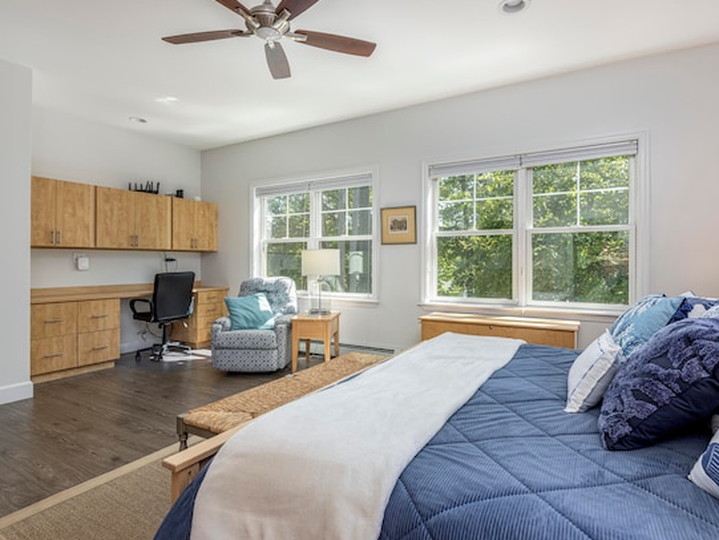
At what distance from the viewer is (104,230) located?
4493 millimetres

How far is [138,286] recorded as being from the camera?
520cm

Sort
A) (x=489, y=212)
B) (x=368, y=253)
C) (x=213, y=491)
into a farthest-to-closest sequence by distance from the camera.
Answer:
(x=368, y=253), (x=489, y=212), (x=213, y=491)

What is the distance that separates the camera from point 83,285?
4.70m

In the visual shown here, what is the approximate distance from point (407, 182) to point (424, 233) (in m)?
0.57

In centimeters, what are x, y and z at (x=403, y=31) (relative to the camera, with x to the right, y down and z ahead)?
(31, -168, 278)

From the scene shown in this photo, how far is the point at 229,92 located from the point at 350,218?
179cm

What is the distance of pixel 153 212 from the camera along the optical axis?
196 inches

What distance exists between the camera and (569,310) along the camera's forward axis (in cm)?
340

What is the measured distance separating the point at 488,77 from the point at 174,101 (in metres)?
3.10

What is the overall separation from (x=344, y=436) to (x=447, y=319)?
266cm

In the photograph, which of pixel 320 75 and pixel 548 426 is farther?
pixel 320 75

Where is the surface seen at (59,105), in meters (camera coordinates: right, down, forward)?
(-3.14, -1.72, 4.26)

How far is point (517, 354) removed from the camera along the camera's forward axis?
6.96ft

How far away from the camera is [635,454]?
100 cm

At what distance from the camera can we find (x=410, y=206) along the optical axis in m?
4.14

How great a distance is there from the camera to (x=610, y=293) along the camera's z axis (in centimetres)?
331

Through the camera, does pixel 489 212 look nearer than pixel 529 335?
No

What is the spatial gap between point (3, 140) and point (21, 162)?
196 mm

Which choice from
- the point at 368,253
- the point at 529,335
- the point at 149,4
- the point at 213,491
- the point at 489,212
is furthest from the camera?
the point at 368,253

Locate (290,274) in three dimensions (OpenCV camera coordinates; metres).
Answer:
(-0.89, 0.06, 5.20)

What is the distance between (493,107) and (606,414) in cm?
328
